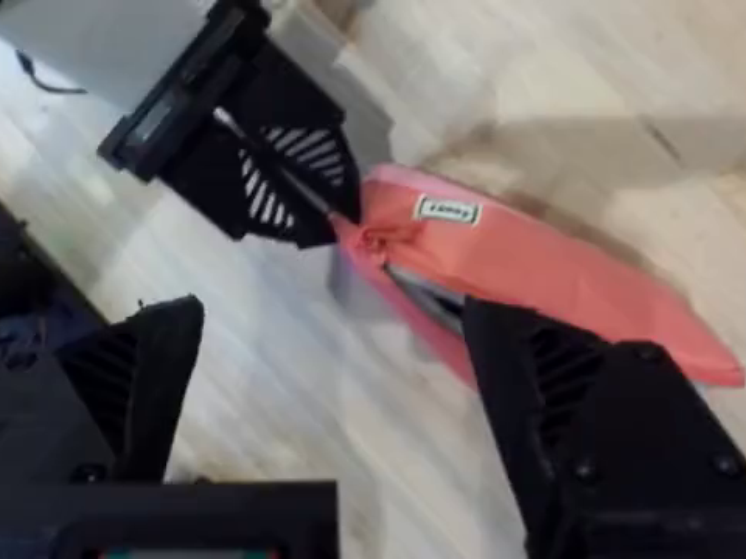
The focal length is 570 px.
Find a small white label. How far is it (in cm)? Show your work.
Location: (434, 208)
Opposite edges: (417, 206), (479, 214)
Size in the image = √((479 − 417)² + (214 − 206)²) = 63 px
True size ≈ 3.5 cm
Depth = focal length × true size ÷ size in the image = 570 × 3.5 ÷ 63 = 31.7 cm
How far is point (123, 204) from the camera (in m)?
0.440
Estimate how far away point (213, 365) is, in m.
0.448
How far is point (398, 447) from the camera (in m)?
0.420
